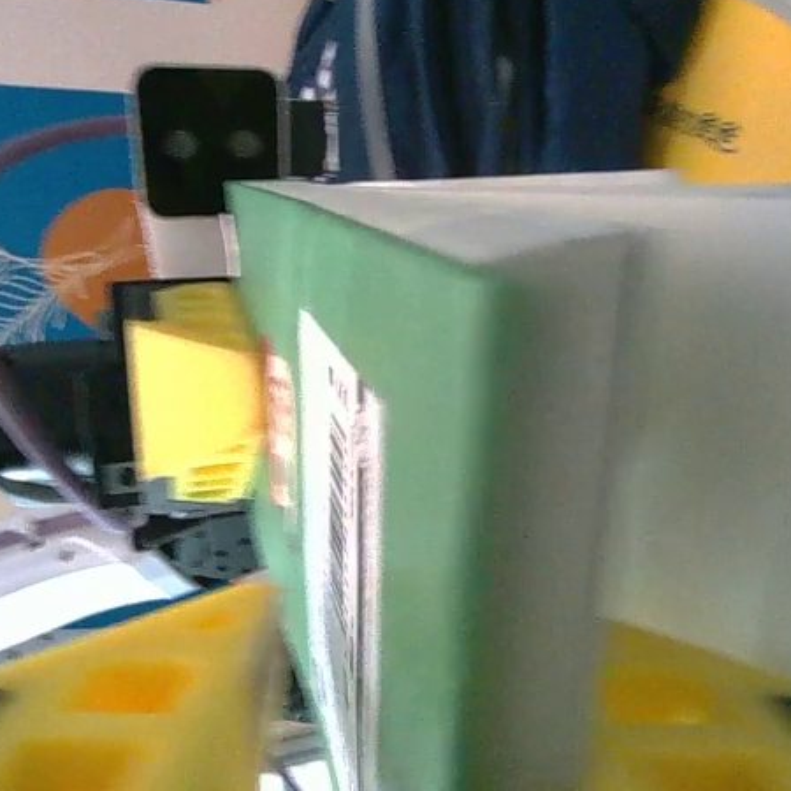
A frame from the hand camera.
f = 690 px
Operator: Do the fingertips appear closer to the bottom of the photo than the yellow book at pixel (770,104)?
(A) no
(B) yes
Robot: B
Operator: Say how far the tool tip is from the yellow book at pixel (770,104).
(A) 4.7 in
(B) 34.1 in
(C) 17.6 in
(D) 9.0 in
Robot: D
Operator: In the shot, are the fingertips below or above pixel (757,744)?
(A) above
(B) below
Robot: A
